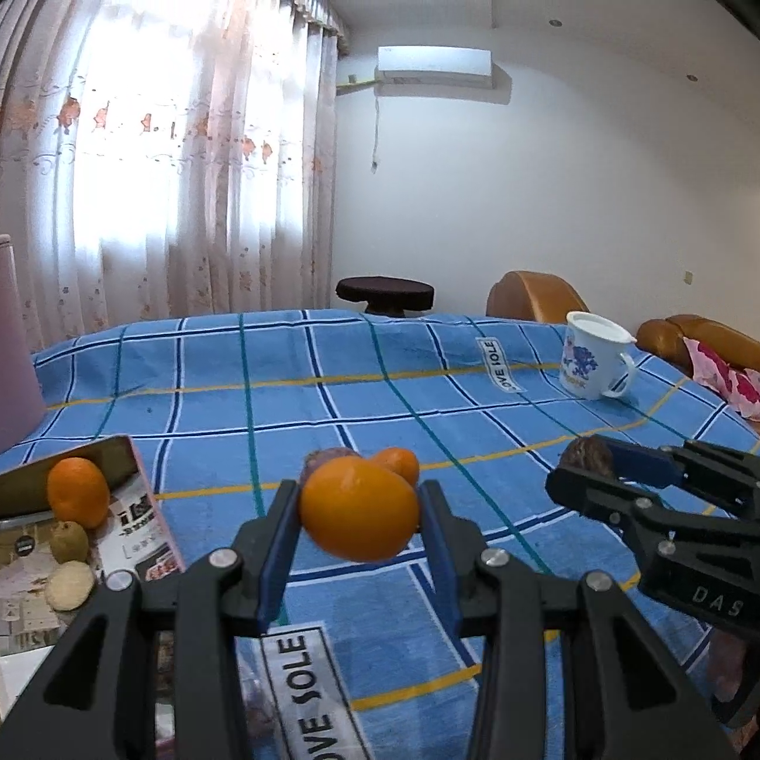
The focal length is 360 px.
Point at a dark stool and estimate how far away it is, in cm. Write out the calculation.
Position in the image: (390, 296)
Endpoints: (335, 290), (432, 302)
Span in pixels = √((432 − 335)² + (302 − 290)²) = 98 px
Physical span ≈ 58.9 cm
Distance from the camera = focal length × physical span ÷ span in pixels = 360 × 58.9 ÷ 98 = 216.4 cm
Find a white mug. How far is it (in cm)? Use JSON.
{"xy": [595, 360], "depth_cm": 38.2}
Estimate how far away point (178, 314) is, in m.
1.27
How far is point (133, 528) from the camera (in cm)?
18.6
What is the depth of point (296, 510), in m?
0.11
